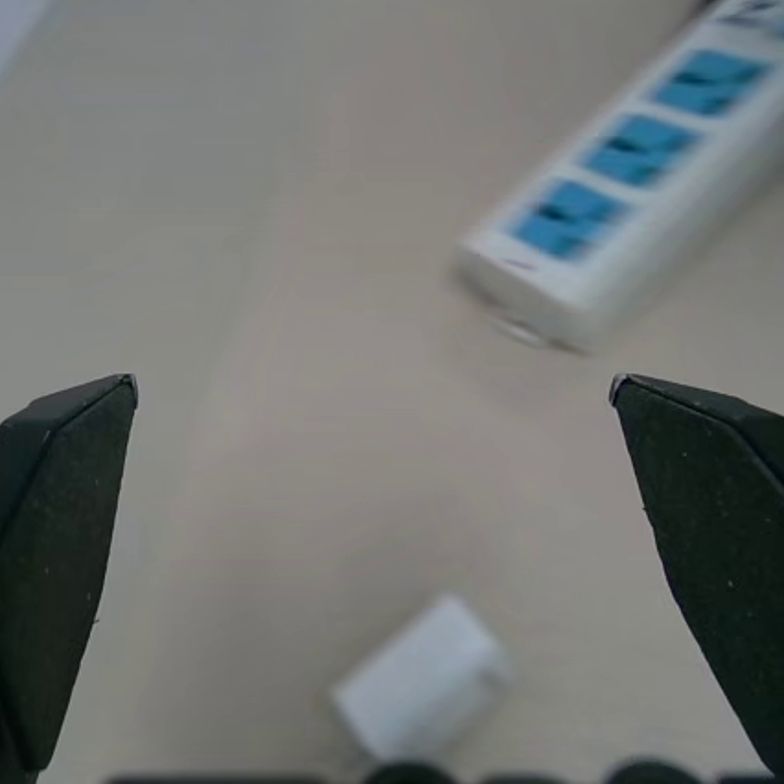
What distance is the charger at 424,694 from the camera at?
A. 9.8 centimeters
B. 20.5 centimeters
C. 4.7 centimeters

B. 20.5 centimeters

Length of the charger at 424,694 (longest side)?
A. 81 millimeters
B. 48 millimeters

B. 48 millimeters

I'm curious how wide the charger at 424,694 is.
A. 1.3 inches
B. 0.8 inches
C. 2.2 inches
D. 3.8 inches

A. 1.3 inches

